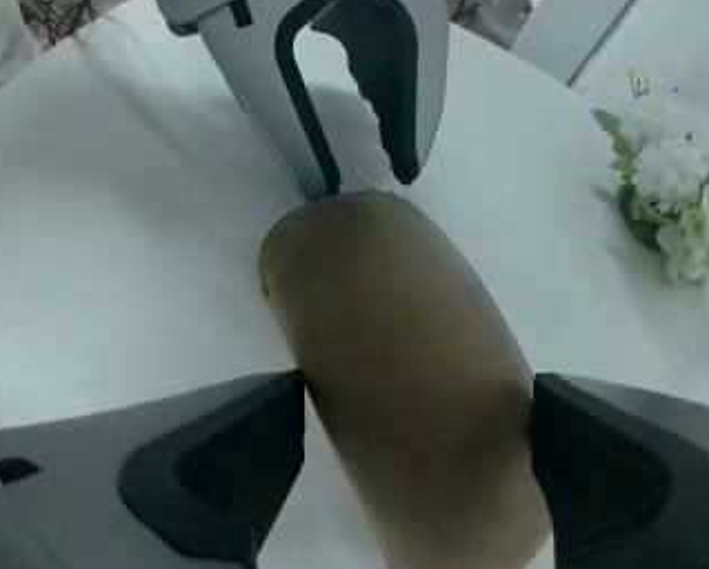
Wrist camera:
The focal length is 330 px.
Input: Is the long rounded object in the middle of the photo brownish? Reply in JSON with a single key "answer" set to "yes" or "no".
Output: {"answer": "yes"}
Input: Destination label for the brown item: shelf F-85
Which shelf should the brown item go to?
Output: Shelf F-85
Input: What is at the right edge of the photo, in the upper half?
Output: White flowers with green leaves
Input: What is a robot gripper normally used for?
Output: It is used to grasp, hold and move objects.
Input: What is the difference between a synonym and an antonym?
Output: A synonym is a word with a similar meaning to another, while an antonym is a word with the opposite meaning.
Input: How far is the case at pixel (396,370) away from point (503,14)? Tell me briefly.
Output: 1789 millimeters
